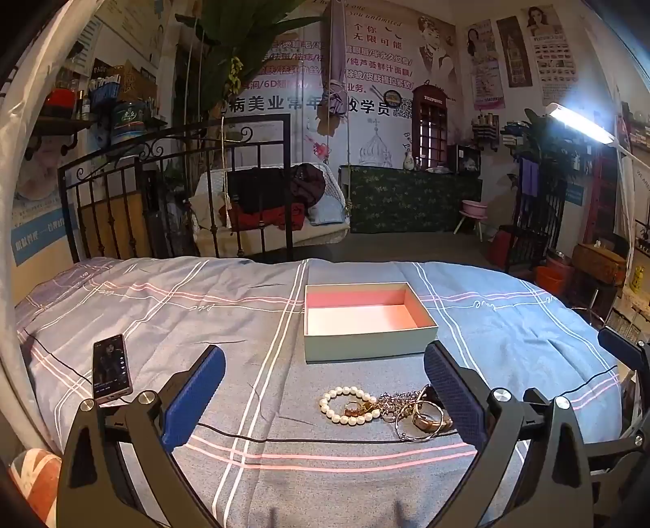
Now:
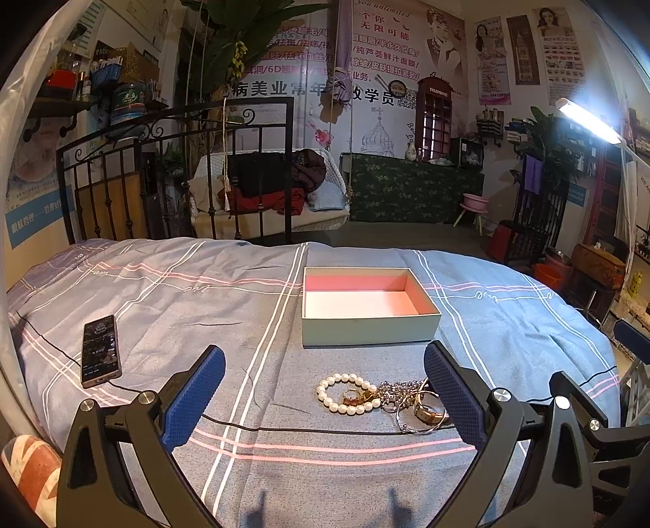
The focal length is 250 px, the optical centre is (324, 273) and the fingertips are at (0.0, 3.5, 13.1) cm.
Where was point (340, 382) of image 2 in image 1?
[341, 395]
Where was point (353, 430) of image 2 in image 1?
[354, 439]
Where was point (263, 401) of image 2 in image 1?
[269, 414]
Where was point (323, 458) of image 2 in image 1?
[326, 466]
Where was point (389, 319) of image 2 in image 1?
[388, 333]
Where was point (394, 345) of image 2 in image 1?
[393, 357]
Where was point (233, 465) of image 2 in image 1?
[242, 474]
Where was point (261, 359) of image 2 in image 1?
[266, 374]
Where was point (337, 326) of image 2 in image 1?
[337, 342]
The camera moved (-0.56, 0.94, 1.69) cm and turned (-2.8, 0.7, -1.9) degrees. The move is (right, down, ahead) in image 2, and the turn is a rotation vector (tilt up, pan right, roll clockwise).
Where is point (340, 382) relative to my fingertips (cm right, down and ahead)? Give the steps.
In image 1: (341, 395)
Lens distortion: small
Corrected for the turn = (341, 395) rotated by (2.8, -0.7, 1.9) degrees = (334, 381)
Parallax in x = 334 - 340 = -6 px, too small to triangulate
Estimated depth ≈ 28.1 cm
Right of the camera ≈ 1.9 cm
Down from the camera ≈ 13.1 cm
Offset = (right, down, depth) - fingertips = (1.9, 13.1, 28.1) - (0.0, 3.5, 13.1) = (1.9, 9.6, 15.0) cm
Would closing now pinch that exact spot? no
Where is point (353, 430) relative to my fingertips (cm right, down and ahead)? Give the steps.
In image 1: (354, 439)
Lens distortion: too large to triangulate
Estimated depth ≈ 21.6 cm
Right of the camera ≈ 2.9 cm
Down from the camera ≈ 15.8 cm
Offset = (right, down, depth) - fingertips = (2.9, 15.8, 21.6) - (0.0, 3.5, 13.1) = (2.9, 12.3, 8.5) cm
Would closing now pinch that exact spot? no
